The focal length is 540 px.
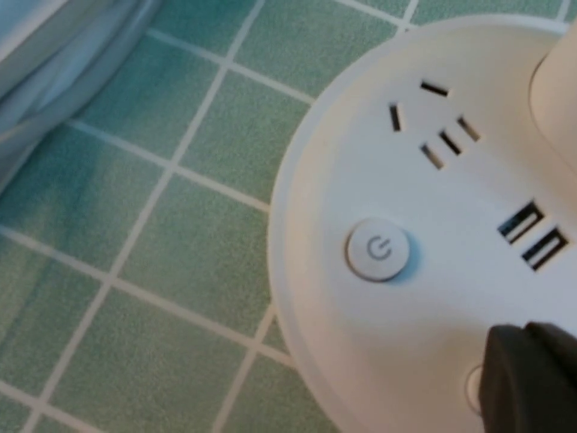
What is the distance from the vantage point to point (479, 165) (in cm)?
13.6

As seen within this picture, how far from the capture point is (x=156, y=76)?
17.6 centimetres

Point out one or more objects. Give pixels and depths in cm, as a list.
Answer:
- round power button [378,249]: 12.9 cm

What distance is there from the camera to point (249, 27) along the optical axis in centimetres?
17.9

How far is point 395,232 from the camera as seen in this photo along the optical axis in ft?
0.426

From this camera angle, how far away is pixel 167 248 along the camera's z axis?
162mm

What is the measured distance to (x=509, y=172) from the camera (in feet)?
0.444

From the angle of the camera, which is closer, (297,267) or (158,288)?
(297,267)

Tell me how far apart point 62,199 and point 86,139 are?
20 mm

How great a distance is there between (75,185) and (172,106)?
0.038 m

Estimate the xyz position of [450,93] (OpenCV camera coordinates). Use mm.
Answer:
(42, -32, 141)

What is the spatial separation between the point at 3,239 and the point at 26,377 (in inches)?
1.59

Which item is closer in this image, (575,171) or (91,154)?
(575,171)

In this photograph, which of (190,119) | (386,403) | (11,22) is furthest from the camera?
(190,119)

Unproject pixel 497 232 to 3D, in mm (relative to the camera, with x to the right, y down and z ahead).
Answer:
(51, 4, 132)

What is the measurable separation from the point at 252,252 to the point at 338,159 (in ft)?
0.138

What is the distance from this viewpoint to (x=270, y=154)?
16.9cm

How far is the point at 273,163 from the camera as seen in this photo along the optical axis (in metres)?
0.168
